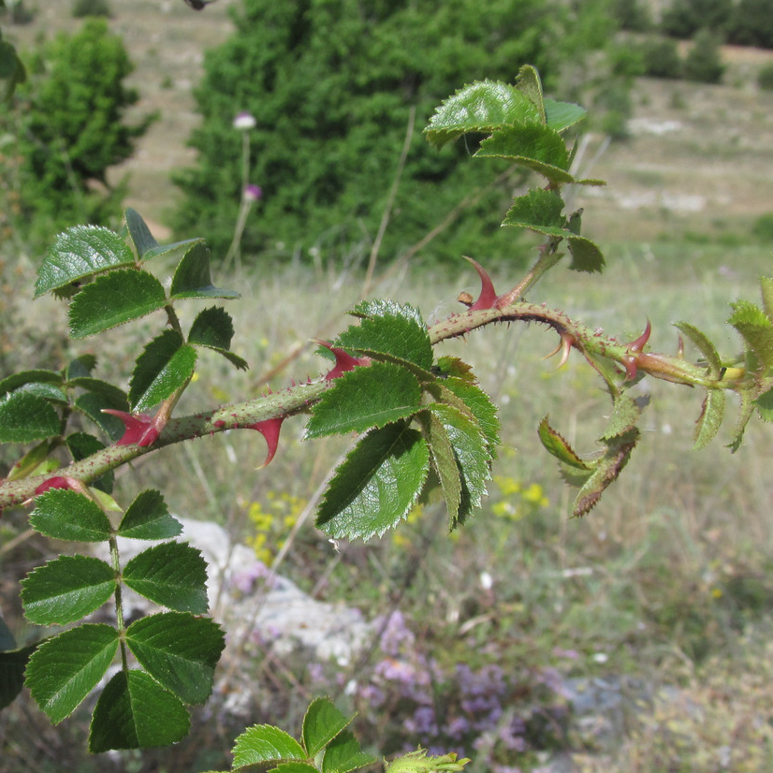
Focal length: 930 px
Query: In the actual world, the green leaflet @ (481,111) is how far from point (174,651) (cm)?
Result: 10.7 cm
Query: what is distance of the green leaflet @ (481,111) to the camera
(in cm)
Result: 15.8 cm
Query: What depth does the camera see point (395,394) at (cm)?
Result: 14.5 cm
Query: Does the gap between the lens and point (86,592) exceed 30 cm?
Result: nope
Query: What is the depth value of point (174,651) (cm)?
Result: 16.3 cm
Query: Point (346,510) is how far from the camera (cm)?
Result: 14.7 cm
